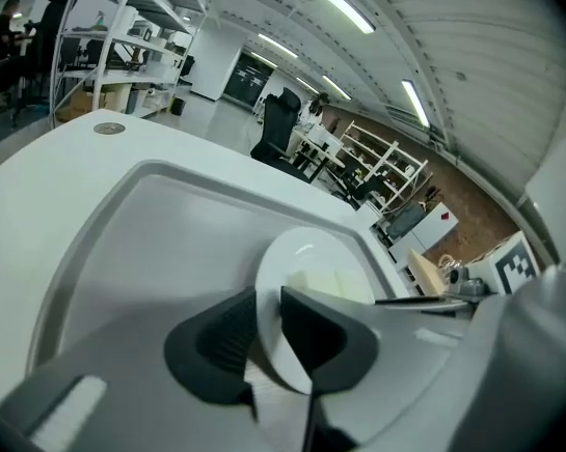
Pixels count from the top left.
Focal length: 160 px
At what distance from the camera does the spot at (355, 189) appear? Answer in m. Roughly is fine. 2.9
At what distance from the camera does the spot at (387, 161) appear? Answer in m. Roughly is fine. 3.0
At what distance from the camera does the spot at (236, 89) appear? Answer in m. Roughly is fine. 4.0
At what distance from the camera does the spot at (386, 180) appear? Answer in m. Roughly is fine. 2.9
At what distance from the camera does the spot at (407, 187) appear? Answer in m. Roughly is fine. 2.7
